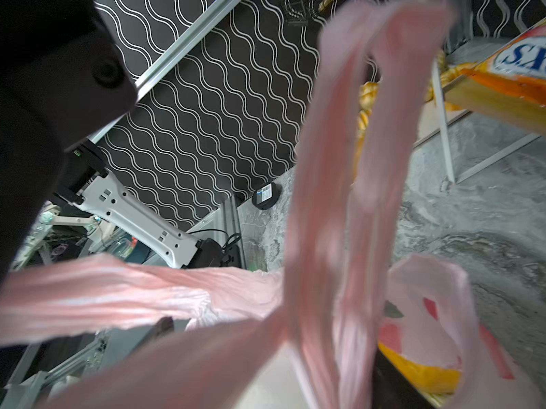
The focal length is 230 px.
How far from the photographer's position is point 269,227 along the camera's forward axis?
0.58 meters

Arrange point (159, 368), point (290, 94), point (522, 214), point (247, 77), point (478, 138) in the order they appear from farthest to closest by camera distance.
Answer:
1. point (290, 94)
2. point (247, 77)
3. point (478, 138)
4. point (522, 214)
5. point (159, 368)

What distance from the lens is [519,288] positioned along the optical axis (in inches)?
11.54

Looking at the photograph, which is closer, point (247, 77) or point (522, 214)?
point (522, 214)

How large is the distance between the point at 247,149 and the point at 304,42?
289 mm

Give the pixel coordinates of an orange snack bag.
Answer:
[540, 64]

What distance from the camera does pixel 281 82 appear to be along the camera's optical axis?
593mm

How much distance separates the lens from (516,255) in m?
0.31

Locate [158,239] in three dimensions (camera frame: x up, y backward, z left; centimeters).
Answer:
(-5.6, -37.1, 19.5)

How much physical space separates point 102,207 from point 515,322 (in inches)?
20.91

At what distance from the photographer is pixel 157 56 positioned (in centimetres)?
48.4

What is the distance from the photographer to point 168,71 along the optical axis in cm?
50.0

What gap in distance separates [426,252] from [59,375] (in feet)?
3.34

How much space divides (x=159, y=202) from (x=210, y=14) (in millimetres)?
491

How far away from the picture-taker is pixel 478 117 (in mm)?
449

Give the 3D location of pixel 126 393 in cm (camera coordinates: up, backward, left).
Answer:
(-4.7, -5.9, 3.9)

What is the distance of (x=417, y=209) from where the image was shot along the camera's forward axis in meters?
0.41

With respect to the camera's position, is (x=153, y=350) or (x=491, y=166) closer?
(x=153, y=350)
